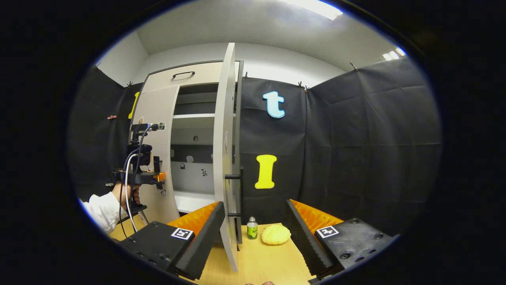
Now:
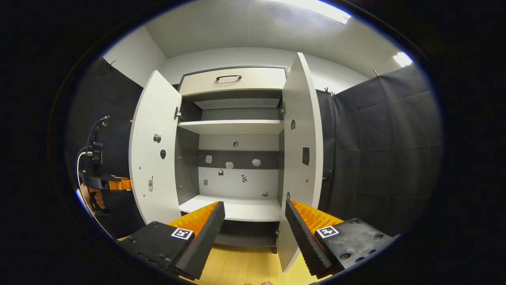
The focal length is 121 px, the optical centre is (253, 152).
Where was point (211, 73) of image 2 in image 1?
[171, 71]
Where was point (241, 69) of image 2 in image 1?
[197, 65]
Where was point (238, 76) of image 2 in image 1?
[192, 72]
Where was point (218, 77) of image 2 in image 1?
[174, 75]
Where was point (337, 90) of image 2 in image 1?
[311, 84]
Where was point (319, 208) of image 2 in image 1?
hidden
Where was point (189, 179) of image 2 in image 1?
hidden
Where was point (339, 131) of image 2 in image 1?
[310, 125]
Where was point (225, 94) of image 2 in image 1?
[181, 91]
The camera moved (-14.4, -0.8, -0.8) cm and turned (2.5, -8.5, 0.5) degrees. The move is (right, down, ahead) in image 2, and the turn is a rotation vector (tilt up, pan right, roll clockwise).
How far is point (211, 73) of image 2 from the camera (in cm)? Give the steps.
In image 1: (171, 71)
Lens distortion: too large to triangulate
Depth by eye ≈ 38.9 cm
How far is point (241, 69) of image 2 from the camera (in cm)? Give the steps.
In image 1: (197, 65)
Lens distortion: too large to triangulate
Depth by eye ≈ 38.8 cm
